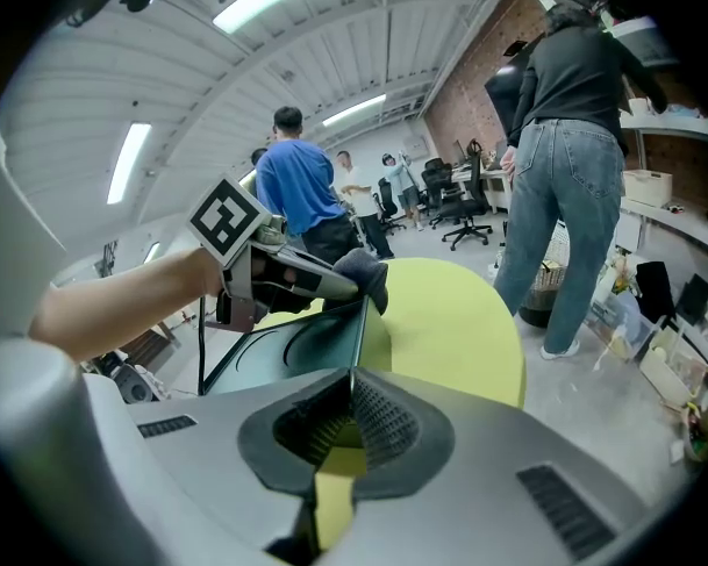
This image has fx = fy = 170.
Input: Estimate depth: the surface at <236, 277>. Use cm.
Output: 15.3 cm.
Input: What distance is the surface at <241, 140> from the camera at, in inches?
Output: 94.3 in.
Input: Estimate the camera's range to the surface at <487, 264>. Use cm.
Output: 147.7 cm.
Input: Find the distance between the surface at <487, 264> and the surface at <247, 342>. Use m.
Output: 1.934 m.
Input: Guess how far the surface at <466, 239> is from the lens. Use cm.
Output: 209.4 cm.
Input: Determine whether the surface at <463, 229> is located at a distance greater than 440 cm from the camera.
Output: No.
